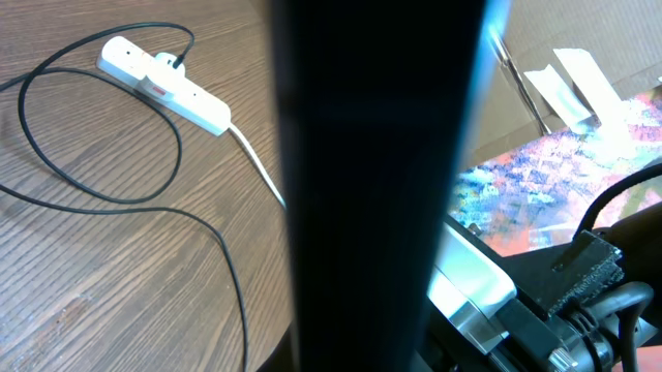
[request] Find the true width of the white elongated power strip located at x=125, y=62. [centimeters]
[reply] 5 cm
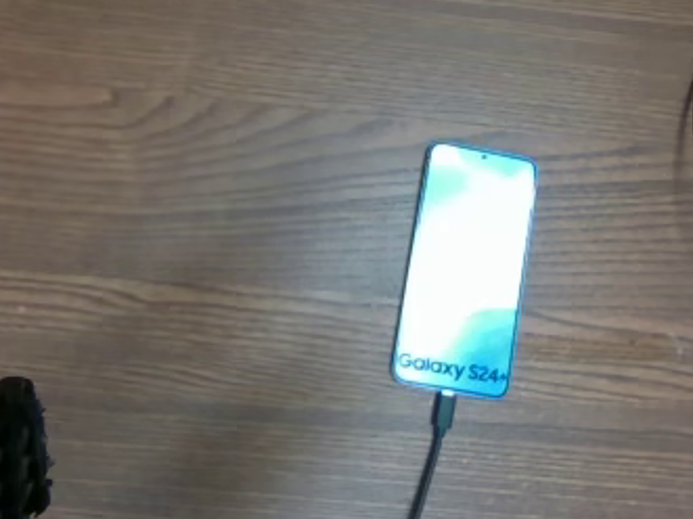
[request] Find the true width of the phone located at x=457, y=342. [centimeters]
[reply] 7 cm
